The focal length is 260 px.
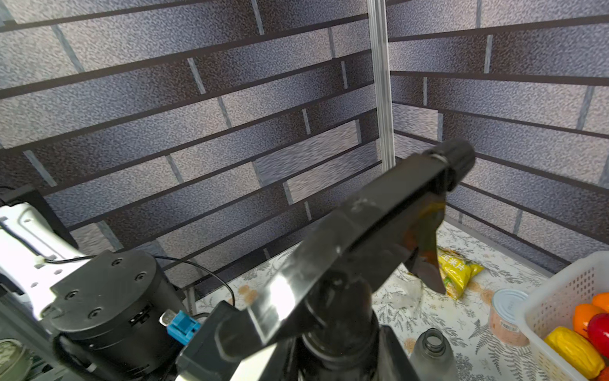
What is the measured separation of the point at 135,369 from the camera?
0.652 ft

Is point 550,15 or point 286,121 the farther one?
point 286,121

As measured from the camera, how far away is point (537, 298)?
0.391m

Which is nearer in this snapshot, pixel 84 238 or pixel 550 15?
pixel 550 15

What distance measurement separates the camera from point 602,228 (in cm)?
43.3

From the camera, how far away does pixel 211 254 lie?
0.780 m

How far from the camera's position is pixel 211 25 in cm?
59.5

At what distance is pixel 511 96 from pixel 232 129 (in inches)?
25.16

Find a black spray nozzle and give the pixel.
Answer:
(383, 216)

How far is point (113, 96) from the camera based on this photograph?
1.879ft

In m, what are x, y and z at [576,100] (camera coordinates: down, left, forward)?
(-0.149, -0.484, 0.408)

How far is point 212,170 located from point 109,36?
0.992ft

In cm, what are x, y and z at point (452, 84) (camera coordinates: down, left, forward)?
(-24.7, -37.2, 61.2)

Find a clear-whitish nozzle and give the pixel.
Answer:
(405, 297)

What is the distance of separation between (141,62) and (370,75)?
0.589m

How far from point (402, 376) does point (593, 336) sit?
521mm

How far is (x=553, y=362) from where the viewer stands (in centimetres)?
32.7

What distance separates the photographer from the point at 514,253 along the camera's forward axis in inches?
23.51

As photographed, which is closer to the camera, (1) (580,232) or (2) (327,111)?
(1) (580,232)
